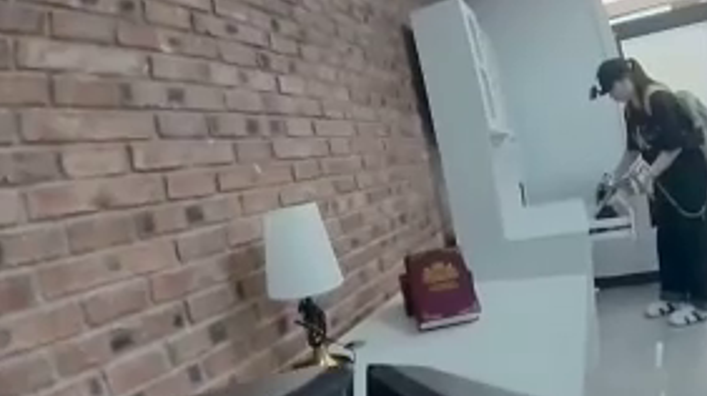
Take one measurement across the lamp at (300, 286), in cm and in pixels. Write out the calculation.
True size ~ 14.2 cm
Opposite edges: (266, 288), (339, 284)
Size in the image = sqrt((339 - 266)**2 + (288 - 284)**2) = 73 px
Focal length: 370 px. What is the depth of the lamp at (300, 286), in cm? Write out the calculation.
Depth = focal length * true size / size in the image = 370 * 14.2 / 73 = 72.0 cm
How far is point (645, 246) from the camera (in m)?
2.244
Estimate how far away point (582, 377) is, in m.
0.554
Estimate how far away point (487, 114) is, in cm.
162.4
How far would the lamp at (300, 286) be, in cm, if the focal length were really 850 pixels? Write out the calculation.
Depth = focal length * true size / size in the image = 850 * 14.2 / 73 = 165.3 cm
